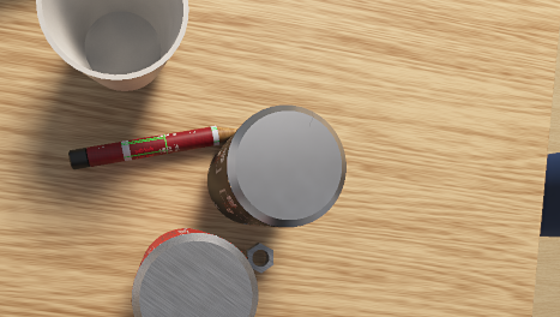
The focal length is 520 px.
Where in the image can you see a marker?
(148, 147)

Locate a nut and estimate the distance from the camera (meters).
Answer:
[268,261], 0.383 meters

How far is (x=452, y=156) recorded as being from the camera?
436mm

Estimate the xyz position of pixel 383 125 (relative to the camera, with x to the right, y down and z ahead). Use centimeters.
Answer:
(8.1, -2.5, 42.5)

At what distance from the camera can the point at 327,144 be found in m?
0.284

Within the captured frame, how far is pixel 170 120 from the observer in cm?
38.7

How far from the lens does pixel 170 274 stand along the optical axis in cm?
25.7

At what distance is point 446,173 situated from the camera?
433mm

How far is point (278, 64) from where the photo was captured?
411mm

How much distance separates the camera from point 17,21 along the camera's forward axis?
37.0 centimetres

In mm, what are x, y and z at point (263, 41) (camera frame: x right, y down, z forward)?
(-14, -89, 410)

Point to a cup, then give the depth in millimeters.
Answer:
(113, 9), 379 millimeters

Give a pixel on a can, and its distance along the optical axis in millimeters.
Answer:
(193, 294), 258 millimeters

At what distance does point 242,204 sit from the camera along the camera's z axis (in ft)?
0.895
